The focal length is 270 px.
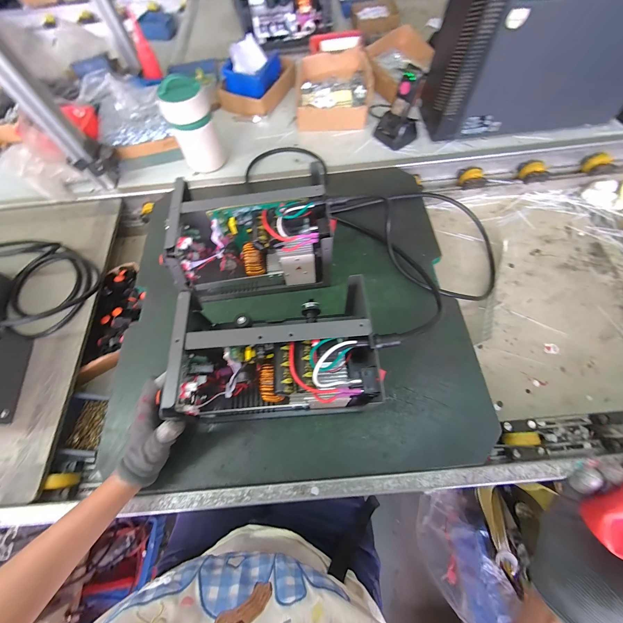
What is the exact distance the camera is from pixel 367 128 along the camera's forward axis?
0.688 meters

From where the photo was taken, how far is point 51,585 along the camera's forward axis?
11.30 inches

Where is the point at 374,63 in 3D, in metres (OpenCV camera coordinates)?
(0.167, -0.656, 0.706)

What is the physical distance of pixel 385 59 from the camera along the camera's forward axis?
2.471ft

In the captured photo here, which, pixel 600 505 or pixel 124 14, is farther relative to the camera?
pixel 124 14

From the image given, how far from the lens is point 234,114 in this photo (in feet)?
2.447

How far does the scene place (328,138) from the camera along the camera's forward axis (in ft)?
2.269

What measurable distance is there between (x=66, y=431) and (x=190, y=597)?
39.7 centimetres

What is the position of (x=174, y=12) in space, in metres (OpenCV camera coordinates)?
(-0.592, -1.287, 1.149)

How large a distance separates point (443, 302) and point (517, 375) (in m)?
0.212

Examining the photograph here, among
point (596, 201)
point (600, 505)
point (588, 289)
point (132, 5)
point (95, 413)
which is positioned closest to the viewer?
point (600, 505)

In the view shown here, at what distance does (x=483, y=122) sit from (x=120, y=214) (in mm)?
876

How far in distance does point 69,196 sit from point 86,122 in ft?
0.569

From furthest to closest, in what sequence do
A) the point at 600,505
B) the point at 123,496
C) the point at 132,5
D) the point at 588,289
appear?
the point at 132,5 > the point at 588,289 > the point at 123,496 > the point at 600,505

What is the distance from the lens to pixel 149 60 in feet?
2.516

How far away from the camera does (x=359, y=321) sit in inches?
11.80

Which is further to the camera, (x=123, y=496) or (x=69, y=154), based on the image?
(x=69, y=154)

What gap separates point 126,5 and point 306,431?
1.974 metres

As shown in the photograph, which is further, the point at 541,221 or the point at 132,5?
the point at 132,5

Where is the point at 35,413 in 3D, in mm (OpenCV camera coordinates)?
(-452, 166, 436)

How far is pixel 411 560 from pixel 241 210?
1215mm

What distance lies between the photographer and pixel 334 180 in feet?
2.006

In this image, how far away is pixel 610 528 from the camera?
0.664 ft
